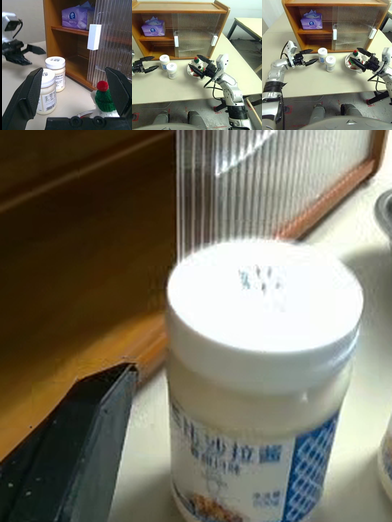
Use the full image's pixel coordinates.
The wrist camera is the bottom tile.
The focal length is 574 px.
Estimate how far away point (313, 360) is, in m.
0.15
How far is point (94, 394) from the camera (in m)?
0.09
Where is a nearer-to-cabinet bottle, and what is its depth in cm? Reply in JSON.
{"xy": [261, 391], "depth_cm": 15.3}
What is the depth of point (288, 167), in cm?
30.9
